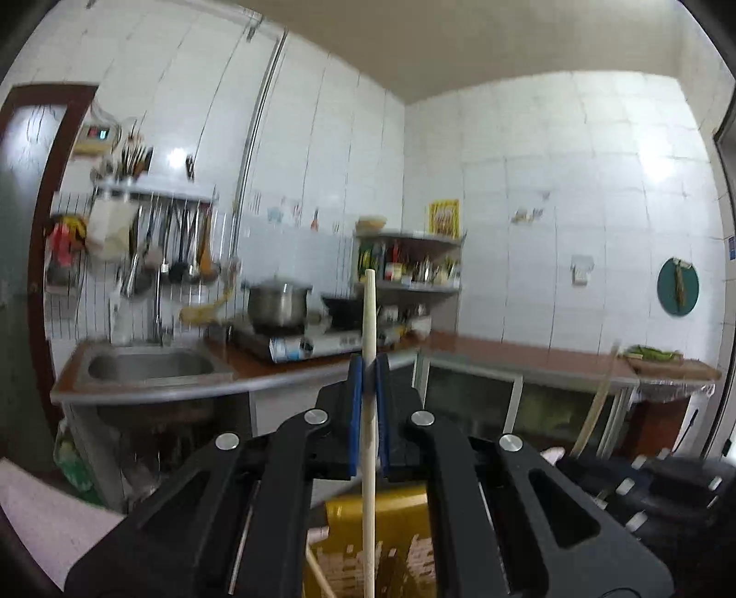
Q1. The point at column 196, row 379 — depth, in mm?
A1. I'd estimate 666 millimeters.

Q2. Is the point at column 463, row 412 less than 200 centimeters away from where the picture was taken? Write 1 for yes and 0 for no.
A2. 1

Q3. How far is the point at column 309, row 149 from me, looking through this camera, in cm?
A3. The depth is 153.0 centimeters.

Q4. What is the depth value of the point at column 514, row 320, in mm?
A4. It's about 1621 millimeters away.

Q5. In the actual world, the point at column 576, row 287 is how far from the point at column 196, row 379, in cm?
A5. Roughly 187.0 centimeters in a straight line.

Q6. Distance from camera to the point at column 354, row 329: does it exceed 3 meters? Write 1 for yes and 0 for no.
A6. 0

